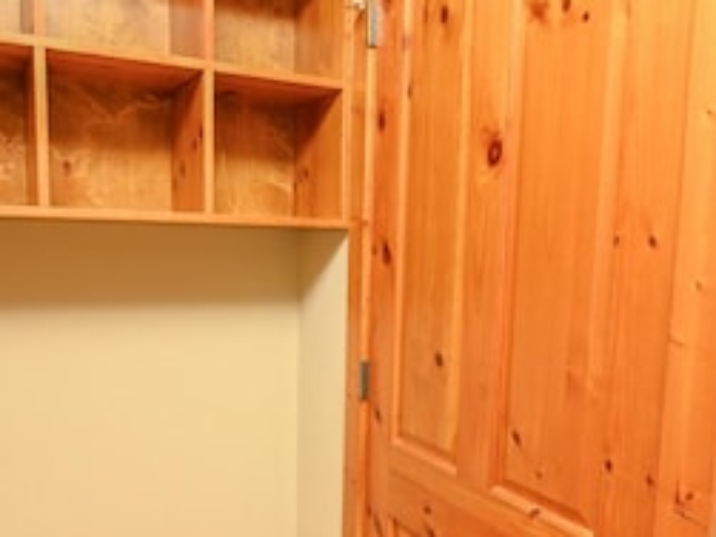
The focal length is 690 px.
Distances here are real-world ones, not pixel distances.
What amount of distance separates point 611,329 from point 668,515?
26cm

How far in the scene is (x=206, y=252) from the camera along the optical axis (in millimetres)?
1827

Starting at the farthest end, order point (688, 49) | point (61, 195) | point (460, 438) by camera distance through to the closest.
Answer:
point (61, 195)
point (460, 438)
point (688, 49)

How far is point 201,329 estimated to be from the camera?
1.84 meters

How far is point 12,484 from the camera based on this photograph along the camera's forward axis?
163 centimetres

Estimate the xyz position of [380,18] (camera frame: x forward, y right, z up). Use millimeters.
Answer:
(1571, 46, 529)

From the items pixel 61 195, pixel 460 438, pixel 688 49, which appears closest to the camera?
pixel 688 49

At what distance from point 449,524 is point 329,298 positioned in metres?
0.66

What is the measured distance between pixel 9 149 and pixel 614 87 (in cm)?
129

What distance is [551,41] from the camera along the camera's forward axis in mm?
1136

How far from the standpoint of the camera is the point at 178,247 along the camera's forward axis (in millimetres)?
1796

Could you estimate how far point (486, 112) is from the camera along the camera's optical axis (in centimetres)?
127

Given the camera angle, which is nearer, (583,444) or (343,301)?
(583,444)

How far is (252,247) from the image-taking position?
74.1 inches

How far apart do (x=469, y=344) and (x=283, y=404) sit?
81 cm

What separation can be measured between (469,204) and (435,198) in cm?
11

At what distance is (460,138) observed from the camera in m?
1.34

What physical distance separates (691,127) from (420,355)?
2.36 ft

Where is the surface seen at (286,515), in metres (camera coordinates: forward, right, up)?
(1.97, -0.21, -0.73)

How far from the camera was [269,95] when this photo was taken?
177 centimetres

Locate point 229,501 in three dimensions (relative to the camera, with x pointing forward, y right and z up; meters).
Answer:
(1.88, -0.36, -0.66)

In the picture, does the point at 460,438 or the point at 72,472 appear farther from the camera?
the point at 72,472
